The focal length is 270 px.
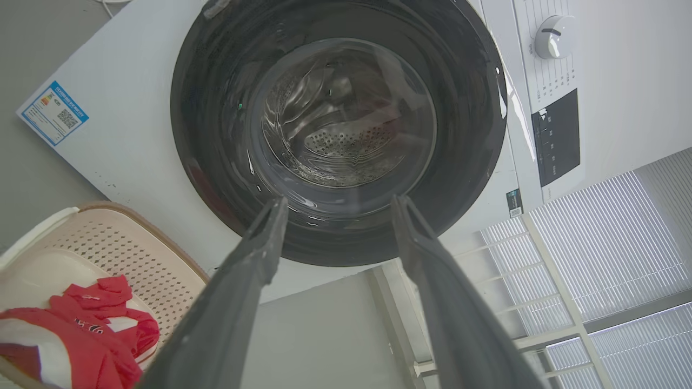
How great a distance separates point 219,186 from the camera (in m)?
0.445

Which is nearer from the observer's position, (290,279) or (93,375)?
(93,375)

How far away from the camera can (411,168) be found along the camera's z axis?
1.546 ft

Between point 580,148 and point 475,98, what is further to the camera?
point 580,148

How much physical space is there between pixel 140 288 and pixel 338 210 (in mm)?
405

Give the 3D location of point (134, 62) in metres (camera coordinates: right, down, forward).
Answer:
(-0.300, -0.180, 0.372)

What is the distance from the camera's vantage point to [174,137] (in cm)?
39.6

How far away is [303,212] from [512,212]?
0.405 m

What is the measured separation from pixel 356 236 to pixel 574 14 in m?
0.476

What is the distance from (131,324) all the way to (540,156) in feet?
2.431

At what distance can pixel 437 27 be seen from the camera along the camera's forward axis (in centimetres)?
32.1

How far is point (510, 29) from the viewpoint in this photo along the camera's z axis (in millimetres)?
355

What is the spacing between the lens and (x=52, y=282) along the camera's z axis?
39.3cm

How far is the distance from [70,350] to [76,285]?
18.4 centimetres

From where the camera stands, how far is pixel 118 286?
45.5cm

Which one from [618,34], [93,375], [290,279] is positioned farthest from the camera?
[290,279]

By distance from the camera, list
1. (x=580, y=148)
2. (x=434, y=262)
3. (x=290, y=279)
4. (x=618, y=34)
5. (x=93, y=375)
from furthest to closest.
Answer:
(x=290, y=279) > (x=580, y=148) > (x=618, y=34) > (x=93, y=375) > (x=434, y=262)

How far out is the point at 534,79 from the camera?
0.390m

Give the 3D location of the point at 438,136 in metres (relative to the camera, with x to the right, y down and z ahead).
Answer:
(0.149, -0.080, 0.419)

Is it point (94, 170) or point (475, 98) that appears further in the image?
point (94, 170)

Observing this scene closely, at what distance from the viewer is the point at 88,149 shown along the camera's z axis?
44.9cm

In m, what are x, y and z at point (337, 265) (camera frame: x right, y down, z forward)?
(-0.013, 0.155, 0.527)

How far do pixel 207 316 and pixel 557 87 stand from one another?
0.532 metres
